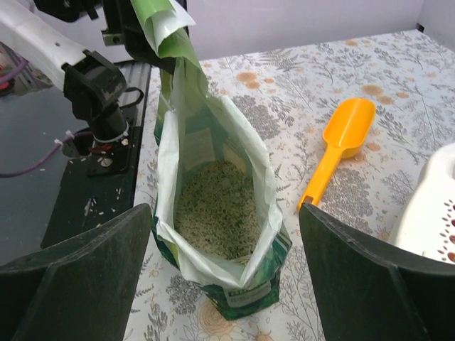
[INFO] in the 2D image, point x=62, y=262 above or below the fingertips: below
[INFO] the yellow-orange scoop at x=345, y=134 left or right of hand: right
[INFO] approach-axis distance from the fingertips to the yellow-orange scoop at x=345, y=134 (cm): 22
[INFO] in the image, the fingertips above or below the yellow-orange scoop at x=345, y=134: below
